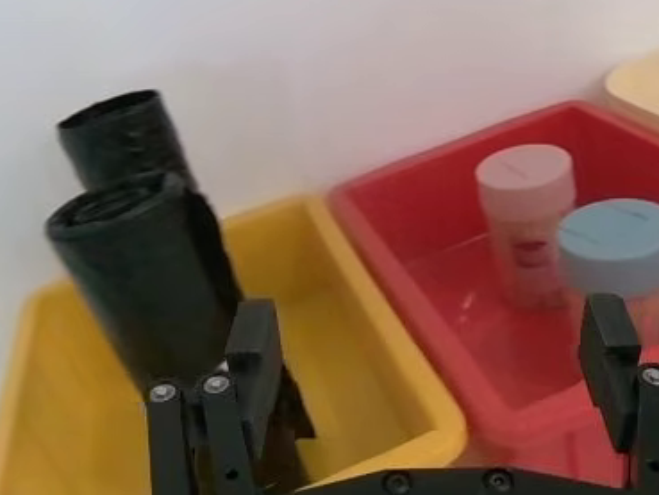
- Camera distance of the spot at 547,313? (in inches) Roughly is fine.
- The depth is 16 in.
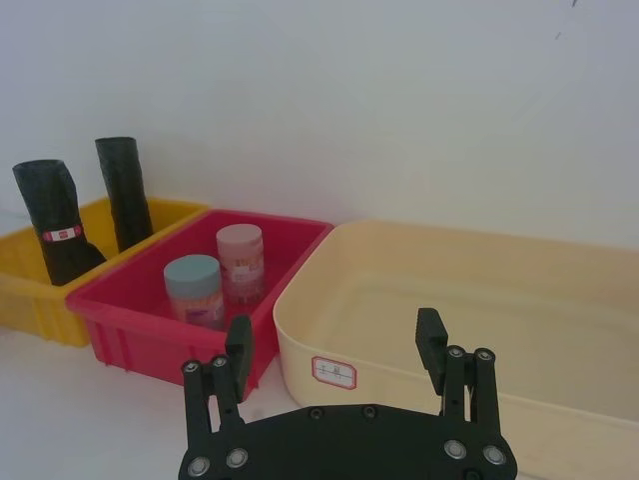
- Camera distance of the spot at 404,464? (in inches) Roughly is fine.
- The depth is 4 in.
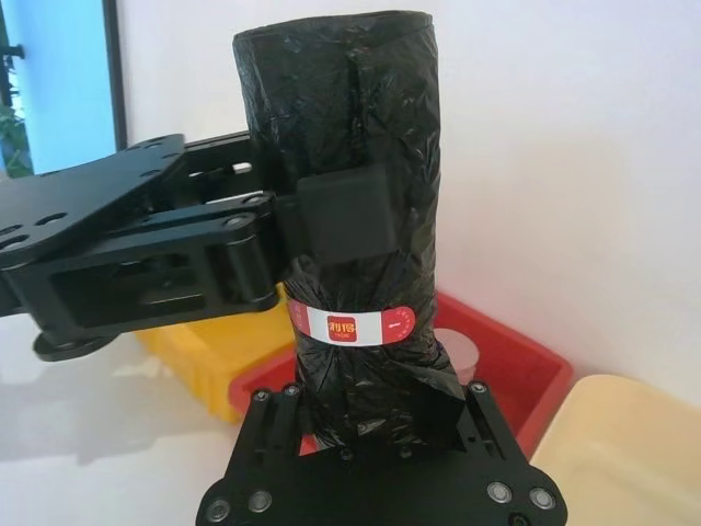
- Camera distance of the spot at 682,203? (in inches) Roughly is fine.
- The depth is 12 in.
